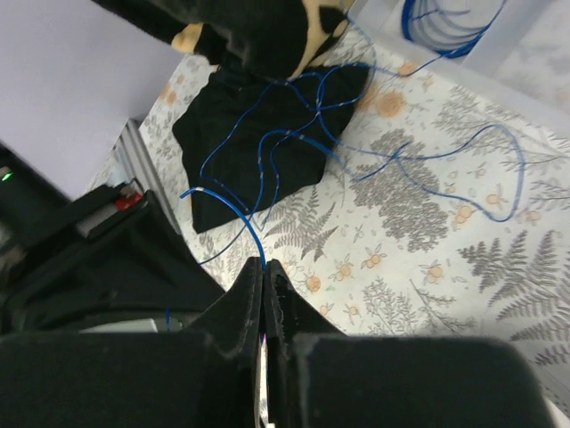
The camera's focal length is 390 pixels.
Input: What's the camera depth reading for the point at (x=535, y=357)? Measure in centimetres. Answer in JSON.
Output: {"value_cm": 30.3}
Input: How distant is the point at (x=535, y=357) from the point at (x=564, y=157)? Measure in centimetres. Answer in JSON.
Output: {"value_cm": 15.8}
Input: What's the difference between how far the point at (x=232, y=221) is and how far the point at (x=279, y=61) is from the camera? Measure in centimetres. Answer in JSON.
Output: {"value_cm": 8.5}
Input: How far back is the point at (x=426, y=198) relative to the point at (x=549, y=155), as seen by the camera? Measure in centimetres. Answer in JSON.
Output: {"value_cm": 5.8}
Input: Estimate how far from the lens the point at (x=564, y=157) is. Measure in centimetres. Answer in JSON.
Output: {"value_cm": 31.4}
